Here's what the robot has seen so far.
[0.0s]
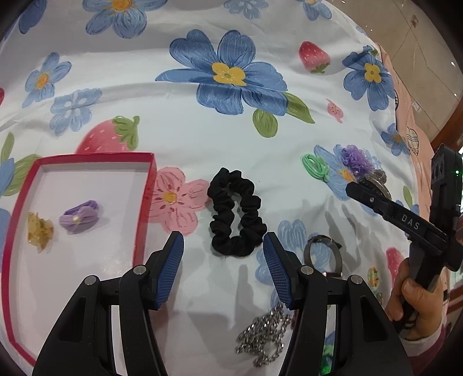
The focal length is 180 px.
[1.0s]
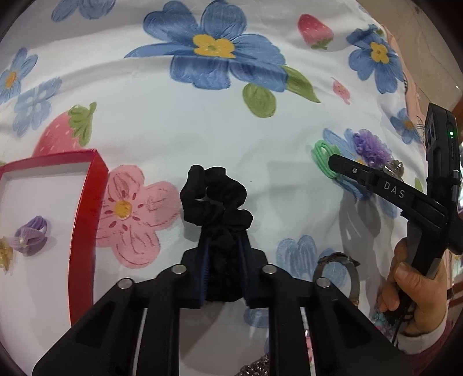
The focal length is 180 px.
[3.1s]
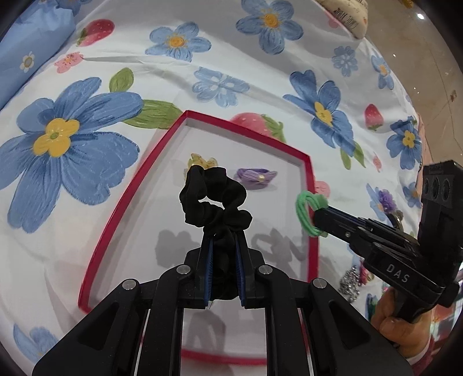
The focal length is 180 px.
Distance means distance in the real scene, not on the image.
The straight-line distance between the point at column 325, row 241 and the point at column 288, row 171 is 12.3 centimetres.
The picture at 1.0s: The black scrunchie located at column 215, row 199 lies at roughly 11.9 centimetres from the camera.
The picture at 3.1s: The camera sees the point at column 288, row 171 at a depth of 26.9 centimetres.
